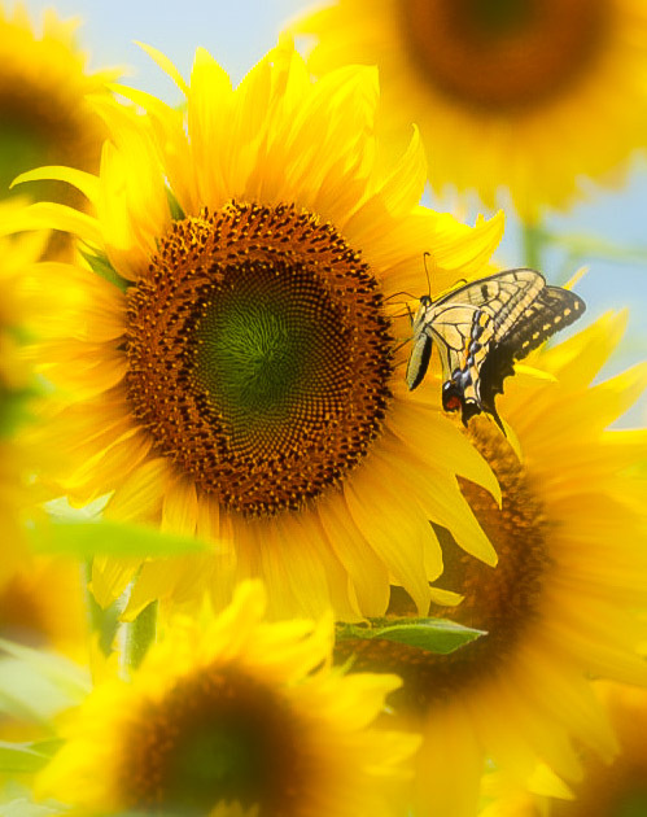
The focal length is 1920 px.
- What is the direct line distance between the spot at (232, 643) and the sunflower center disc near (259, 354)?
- Around 6.4in
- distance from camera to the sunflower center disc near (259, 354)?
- Around 28.8in
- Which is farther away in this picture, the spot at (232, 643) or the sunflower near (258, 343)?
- The sunflower near (258, 343)
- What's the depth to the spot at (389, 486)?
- Around 30.2in
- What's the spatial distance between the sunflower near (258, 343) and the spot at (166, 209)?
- Around 2.4in
